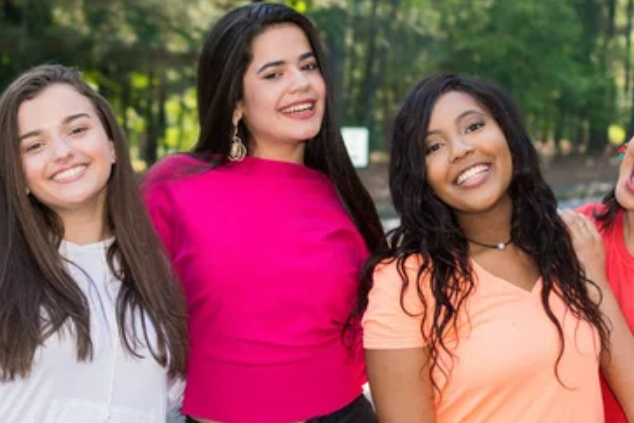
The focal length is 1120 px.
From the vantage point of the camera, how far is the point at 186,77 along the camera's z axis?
25.8 m

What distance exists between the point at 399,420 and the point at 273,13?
48.7 inches

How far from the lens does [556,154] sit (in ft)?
154

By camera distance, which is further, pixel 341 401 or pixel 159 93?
pixel 159 93

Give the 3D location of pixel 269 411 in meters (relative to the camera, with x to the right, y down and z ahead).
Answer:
(-0.12, 0.50, 2.78)

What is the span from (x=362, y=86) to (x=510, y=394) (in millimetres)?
47878

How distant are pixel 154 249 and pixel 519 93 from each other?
39650 millimetres

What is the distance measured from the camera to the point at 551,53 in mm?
41273

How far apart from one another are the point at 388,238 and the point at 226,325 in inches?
18.6

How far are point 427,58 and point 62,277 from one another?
143 ft

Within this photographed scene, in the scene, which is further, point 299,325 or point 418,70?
point 418,70

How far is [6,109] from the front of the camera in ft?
8.65

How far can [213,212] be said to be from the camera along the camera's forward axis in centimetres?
300

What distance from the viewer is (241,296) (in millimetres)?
2853

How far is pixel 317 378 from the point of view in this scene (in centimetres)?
286

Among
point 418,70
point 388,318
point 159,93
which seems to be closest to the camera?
point 388,318

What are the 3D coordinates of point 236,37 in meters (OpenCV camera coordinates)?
(-0.22, -0.48, 3.12)

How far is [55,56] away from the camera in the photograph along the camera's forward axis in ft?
81.0

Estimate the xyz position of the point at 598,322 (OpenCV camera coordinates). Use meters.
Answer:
(0.67, 0.26, 2.65)

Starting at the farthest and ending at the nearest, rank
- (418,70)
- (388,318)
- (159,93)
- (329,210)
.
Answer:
(418,70) → (159,93) → (329,210) → (388,318)

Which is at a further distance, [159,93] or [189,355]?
[159,93]

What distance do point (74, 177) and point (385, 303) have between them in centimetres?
79

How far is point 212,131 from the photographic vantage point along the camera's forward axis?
3178mm
